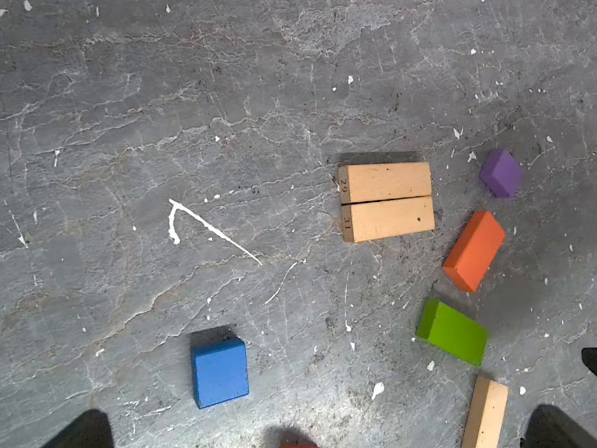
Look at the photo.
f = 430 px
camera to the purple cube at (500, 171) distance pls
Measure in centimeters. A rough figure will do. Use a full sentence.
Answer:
The distance between the lens and the purple cube at (500, 171) is 37 cm.
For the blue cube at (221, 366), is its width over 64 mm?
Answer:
nope
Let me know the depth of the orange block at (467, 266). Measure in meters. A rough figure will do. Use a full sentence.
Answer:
From the lens, the orange block at (467, 266) is about 0.35 m away.
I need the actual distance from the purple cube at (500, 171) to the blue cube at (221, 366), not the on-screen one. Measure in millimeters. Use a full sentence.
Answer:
A string stretched from the purple cube at (500, 171) to the blue cube at (221, 366) would measure 271 mm.
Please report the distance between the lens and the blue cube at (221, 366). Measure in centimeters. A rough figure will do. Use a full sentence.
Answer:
The camera sees the blue cube at (221, 366) at a depth of 25 cm.
